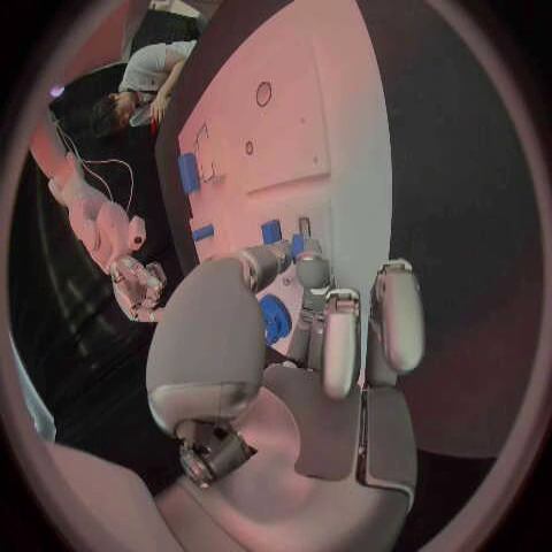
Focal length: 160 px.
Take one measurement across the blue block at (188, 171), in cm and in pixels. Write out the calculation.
Physical size: about 6.2 cm
Edges: (186, 153), (191, 192)
Size in pixels = sqrt((191 - 186)^2 + (192 - 153)^2) = 39 px
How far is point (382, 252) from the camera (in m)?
0.110
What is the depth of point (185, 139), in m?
0.245
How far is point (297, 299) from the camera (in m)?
0.190
